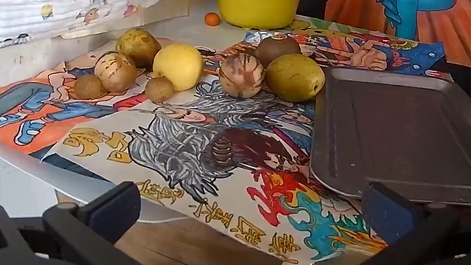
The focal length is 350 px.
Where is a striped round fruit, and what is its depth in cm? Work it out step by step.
Position in the image: (241, 75)
Endpoints: (218, 75), (264, 75)
Apparent size = 264 - 218 = 46 px
Real size: about 5.0 cm
Depth = focal length * real size / apparent size = 350 * 5.0 / 46 = 38.0 cm
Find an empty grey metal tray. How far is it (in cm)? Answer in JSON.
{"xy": [412, 137], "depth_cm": 32.7}
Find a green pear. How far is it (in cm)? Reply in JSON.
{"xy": [295, 77], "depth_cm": 36.9}
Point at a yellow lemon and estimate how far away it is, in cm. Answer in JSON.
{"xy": [178, 67], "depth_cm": 37.1}
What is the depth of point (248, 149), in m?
0.26
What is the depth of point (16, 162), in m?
0.23
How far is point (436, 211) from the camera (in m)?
0.09
